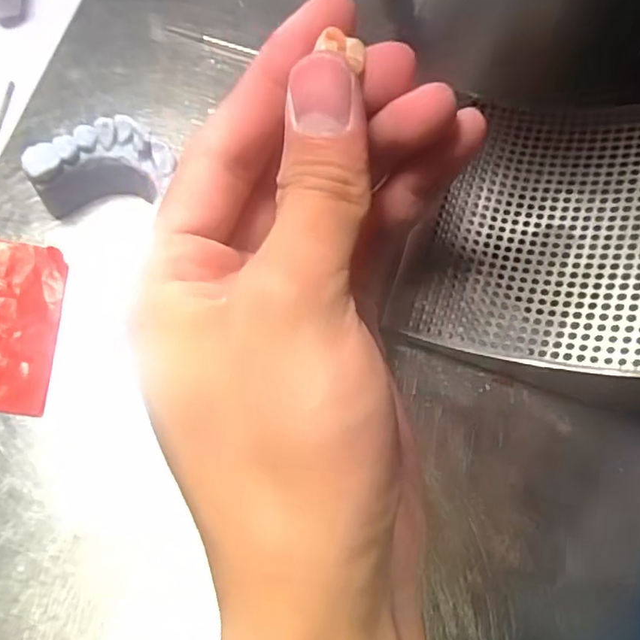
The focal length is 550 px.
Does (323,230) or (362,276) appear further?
(362,276)

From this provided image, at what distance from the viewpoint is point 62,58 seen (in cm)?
22.0

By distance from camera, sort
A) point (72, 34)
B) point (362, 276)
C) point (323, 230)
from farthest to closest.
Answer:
1. point (72, 34)
2. point (362, 276)
3. point (323, 230)

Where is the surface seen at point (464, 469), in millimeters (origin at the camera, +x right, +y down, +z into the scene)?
(46, 50, 179)

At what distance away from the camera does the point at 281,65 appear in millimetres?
146

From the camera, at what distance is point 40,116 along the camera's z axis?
0.680 feet

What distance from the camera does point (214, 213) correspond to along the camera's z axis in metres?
0.15

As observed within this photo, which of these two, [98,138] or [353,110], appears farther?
[98,138]

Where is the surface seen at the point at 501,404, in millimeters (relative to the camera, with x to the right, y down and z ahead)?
(59, 30, 190)

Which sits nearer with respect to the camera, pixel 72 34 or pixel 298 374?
pixel 298 374

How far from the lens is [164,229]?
0.14 meters

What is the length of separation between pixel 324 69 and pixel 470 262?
0.09 m

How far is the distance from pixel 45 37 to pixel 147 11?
0.04 m

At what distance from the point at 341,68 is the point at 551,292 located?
99mm

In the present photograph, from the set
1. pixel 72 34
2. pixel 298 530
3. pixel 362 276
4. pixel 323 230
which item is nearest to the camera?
pixel 298 530

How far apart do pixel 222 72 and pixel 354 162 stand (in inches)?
4.38

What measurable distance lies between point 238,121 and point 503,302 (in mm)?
101

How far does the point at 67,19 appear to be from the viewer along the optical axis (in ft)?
0.75

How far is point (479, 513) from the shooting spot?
0.573 feet

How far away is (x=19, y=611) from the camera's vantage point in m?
0.15

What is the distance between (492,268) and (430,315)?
26 millimetres

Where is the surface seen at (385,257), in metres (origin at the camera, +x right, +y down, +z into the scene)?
(0.018, -0.017, 0.171)

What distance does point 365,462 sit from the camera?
107 mm
